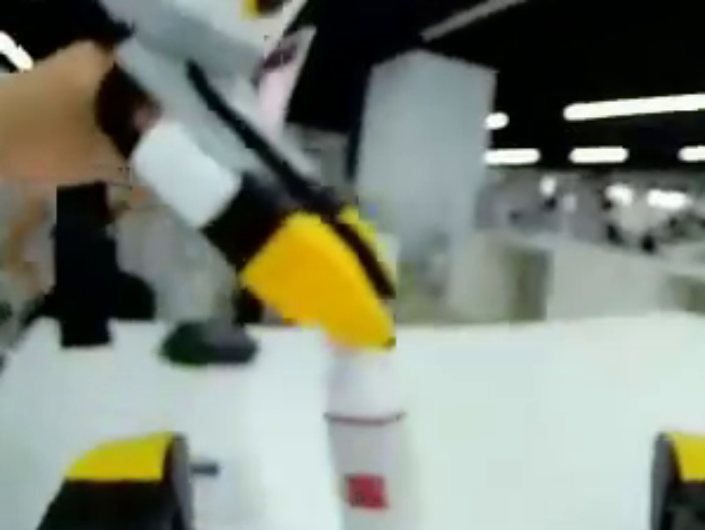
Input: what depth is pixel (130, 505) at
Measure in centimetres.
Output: Around 8.2 centimetres
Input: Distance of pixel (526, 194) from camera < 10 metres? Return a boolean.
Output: True
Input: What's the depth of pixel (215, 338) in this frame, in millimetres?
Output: Around 475 millimetres
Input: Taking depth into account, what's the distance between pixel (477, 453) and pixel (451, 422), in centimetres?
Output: Around 5.6 centimetres
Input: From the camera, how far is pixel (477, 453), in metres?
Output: Around 0.329 metres
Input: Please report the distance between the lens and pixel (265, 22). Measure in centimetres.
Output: Around 18.2 centimetres
